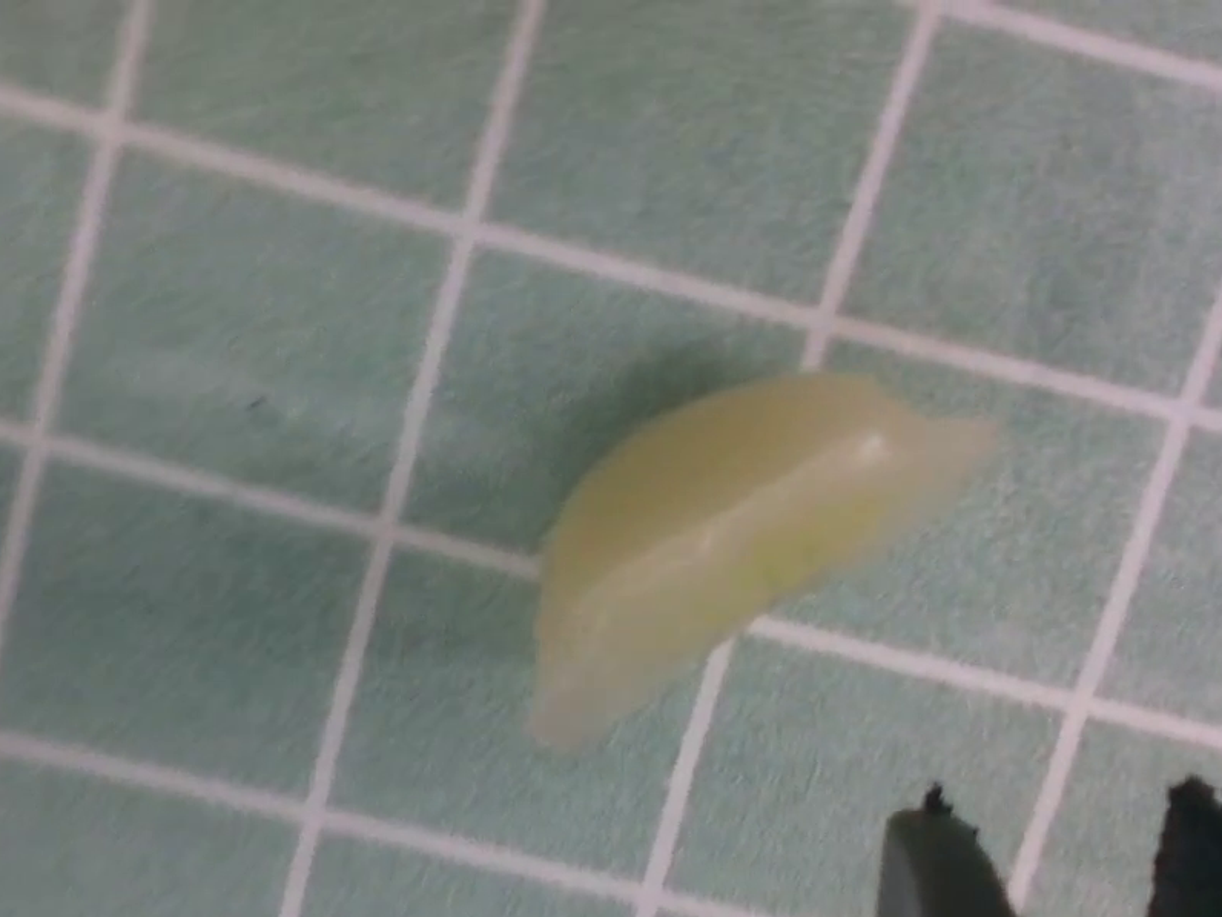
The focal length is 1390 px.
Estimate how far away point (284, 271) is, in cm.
18.3
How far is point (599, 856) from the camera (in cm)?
19.2
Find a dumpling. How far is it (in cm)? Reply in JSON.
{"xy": [729, 539], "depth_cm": 16.1}
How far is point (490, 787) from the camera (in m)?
0.191
